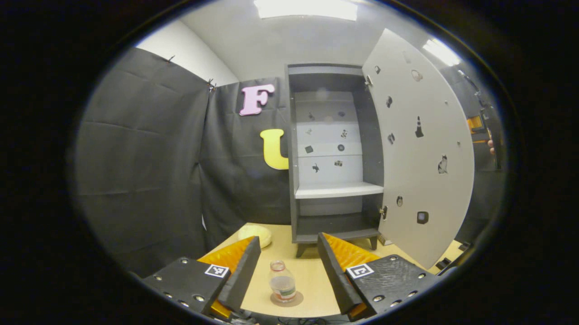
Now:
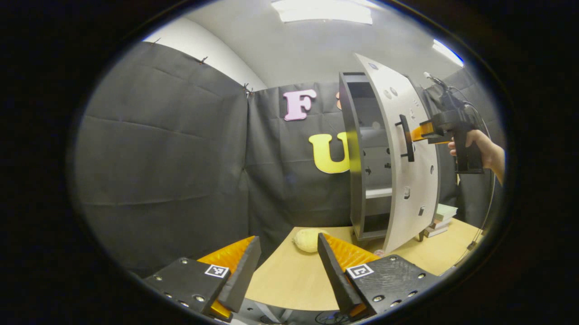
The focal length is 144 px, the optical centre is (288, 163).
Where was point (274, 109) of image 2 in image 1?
[232, 104]
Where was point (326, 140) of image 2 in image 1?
[277, 135]
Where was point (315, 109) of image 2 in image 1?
[271, 104]
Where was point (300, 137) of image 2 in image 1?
[252, 132]
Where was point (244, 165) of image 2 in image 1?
[198, 159]
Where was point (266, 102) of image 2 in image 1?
[225, 97]
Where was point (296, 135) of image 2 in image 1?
[249, 130]
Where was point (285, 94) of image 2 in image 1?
[244, 89]
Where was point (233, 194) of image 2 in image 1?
[187, 188]
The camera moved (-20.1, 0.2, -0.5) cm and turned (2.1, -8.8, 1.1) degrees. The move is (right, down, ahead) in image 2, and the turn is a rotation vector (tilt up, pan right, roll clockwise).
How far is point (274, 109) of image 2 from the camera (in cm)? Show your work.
Match in image 1: (232, 104)
Lens distortion: too large to triangulate
Depth ~ 116.1 cm
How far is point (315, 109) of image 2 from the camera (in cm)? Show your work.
Match in image 1: (271, 104)
Lens distortion: too large to triangulate
Depth ~ 107.7 cm
